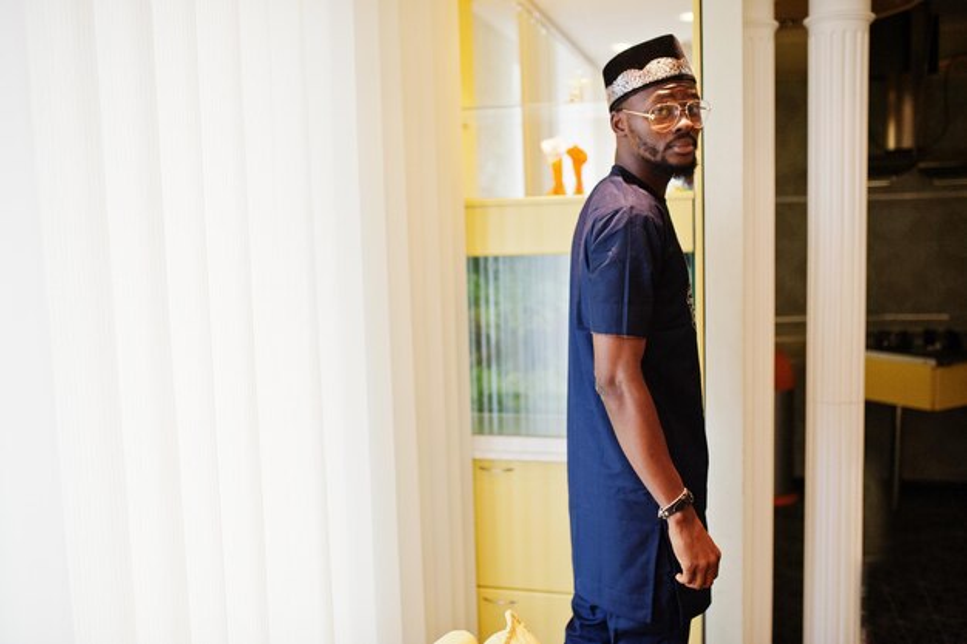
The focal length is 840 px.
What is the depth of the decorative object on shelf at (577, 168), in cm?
231.4
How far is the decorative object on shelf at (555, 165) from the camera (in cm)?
233.6
